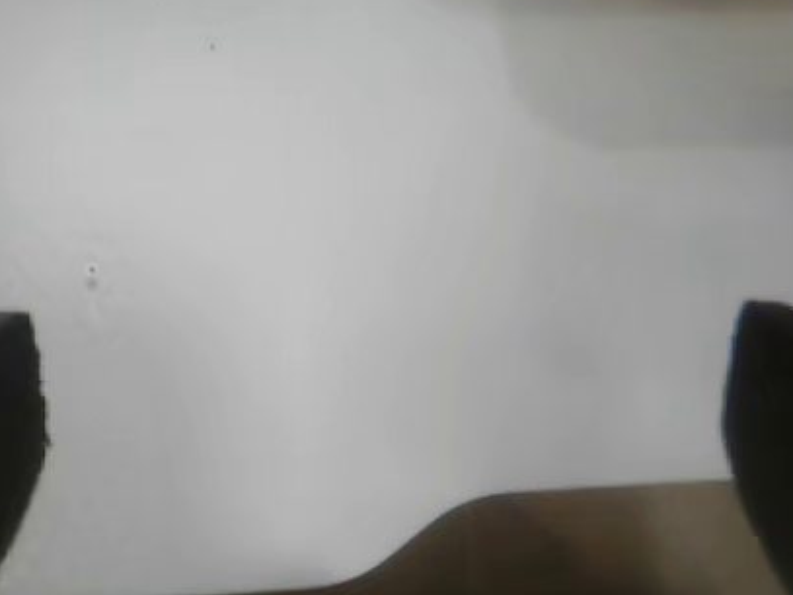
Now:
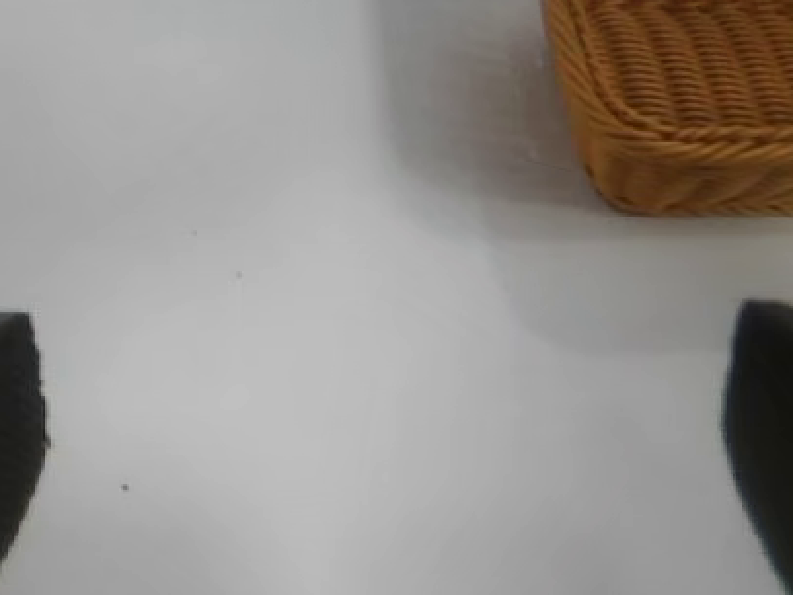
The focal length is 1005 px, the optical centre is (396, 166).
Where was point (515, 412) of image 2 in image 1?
[518, 208]
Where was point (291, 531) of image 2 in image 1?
[273, 330]
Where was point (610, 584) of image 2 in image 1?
[605, 390]
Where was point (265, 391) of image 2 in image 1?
[246, 177]
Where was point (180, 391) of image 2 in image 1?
[151, 174]
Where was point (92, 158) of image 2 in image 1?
out of view
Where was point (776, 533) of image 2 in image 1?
on the gripper
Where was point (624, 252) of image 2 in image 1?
[653, 27]
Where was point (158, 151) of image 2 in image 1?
out of view
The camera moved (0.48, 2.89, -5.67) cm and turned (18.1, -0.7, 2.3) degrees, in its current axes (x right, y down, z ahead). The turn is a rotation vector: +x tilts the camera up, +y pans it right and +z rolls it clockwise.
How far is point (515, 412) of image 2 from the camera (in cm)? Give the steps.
Match in image 1: (518, 208)
Lens distortion: small
Corrected for the turn = (518, 208) rotated by (-18.1, 0.7, -2.3) degrees = (547, 536)
Parallax in y = 536 - 412 = 124 px
Pixels from centre = 536 - 166 = 370 px
Depth = (focal length * move down - pixels from centre * move ahead) / parallax = (1005 * 2.89 - 370 * (-5.67)) / 124 = (2904.45 - (-2097.9)) / 124 = 5002.35 / 124 = 40.3 cm
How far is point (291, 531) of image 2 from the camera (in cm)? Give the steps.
Match in image 1: (273, 330)
Lens distortion: small
Corrected for the turn = (273, 330) rotated by (-18.1, 0.7, -2.3) degrees = (287, 691)
Parallax in y = 691 - 531 = 160 px
Pixels from centre = 691 - 166 = 525 px
Depth = (focal length * move down - pixels from centre * move ahead) / parallax = (1005 * 2.89 - 525 * (-5.67)) / 160 = (2904.45 - (-2976.75)) / 160 = 5881.2 / 160 = 36.8 cm
